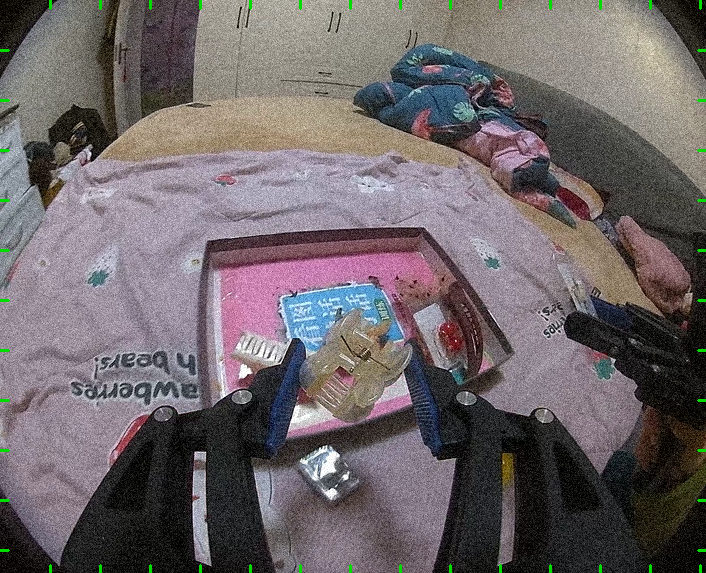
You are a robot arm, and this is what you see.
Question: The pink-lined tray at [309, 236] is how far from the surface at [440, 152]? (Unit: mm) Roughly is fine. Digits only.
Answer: 799

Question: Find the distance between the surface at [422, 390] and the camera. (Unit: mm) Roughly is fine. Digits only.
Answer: 86

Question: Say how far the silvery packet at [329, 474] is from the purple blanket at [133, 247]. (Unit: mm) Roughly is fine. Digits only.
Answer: 352

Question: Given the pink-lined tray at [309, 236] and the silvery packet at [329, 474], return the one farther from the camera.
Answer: pink-lined tray

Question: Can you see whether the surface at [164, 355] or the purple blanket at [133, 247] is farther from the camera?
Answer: purple blanket at [133, 247]

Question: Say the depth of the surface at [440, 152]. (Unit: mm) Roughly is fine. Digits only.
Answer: 896

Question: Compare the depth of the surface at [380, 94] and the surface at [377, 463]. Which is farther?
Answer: surface at [380, 94]

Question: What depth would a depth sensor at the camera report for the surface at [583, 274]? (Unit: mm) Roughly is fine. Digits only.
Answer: 439

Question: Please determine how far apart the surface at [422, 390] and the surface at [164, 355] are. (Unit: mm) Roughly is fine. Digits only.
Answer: 231

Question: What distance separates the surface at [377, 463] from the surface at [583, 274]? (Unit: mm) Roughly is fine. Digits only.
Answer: 575

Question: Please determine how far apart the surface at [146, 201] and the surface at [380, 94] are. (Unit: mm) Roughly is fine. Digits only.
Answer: 1154

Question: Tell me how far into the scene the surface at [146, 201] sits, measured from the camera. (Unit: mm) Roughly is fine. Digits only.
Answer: 353

